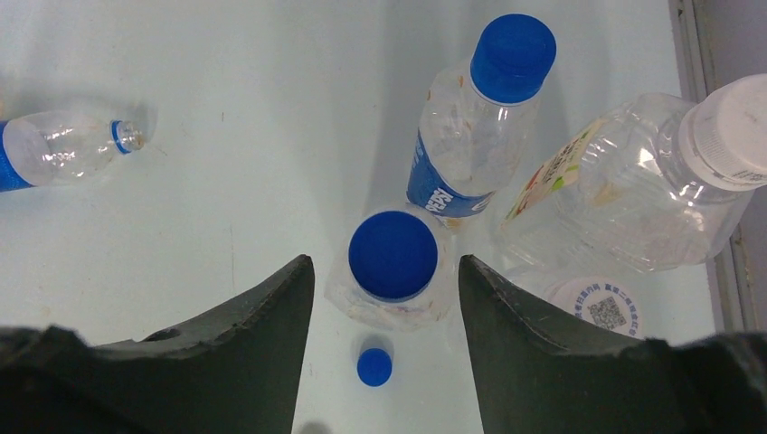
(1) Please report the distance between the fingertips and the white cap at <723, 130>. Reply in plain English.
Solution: roughly 13.4 centimeters
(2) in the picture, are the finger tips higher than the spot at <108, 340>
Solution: Yes.
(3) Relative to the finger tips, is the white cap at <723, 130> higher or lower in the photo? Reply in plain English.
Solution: The white cap at <723, 130> is higher in the photo.
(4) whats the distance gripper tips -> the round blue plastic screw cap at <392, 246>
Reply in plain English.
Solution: Approximately 2.5 centimeters.
